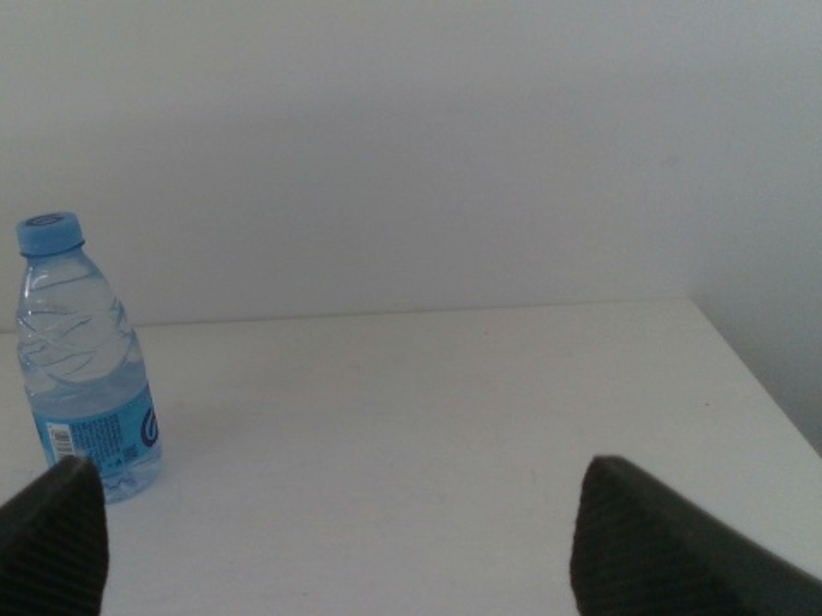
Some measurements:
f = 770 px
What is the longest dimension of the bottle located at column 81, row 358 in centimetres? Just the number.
16.3
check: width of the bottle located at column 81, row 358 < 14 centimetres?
Yes.
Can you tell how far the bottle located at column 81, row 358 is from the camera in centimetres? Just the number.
40.7
